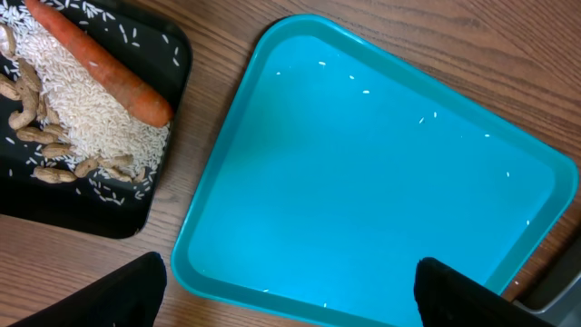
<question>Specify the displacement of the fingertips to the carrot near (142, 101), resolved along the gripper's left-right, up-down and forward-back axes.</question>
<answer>11.6 centimeters to the left / 1.6 centimeters up / 15.7 centimeters forward</answer>
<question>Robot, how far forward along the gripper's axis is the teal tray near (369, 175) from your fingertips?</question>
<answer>20.9 centimeters</answer>
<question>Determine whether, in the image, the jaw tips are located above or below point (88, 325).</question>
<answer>above</answer>
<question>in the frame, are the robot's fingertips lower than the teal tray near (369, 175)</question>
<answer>yes</answer>
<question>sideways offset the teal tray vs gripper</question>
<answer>8.5 centimeters to the right</answer>
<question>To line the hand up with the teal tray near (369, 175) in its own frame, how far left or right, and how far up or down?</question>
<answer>8.5 centimeters to the right / 7.8 centimeters down</answer>
